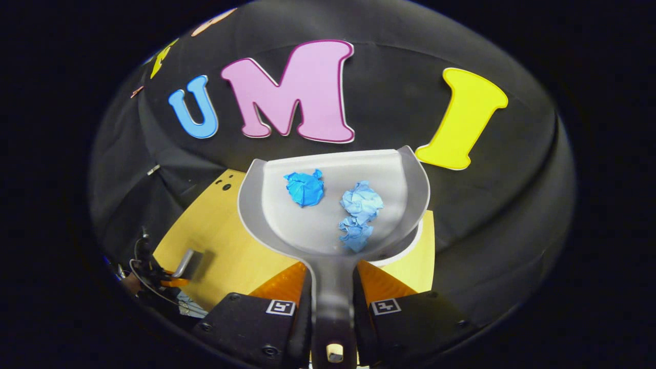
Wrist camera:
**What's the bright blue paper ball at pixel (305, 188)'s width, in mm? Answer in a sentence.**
The real width of the bright blue paper ball at pixel (305, 188) is roughly 42 mm.

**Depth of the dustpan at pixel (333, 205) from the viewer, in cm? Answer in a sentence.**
The dustpan at pixel (333, 205) appears at a camera distance of 17.6 cm.

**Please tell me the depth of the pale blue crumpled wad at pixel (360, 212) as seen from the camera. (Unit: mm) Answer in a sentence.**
Measured from the camera, the pale blue crumpled wad at pixel (360, 212) is 164 mm away.

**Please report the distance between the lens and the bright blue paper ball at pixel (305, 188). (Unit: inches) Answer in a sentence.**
Looking through the camera, the bright blue paper ball at pixel (305, 188) is about 7.2 in away.

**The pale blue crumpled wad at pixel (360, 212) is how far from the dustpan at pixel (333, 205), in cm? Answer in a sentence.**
The vector from the dustpan at pixel (333, 205) to the pale blue crumpled wad at pixel (360, 212) has a length of 3.1 cm.

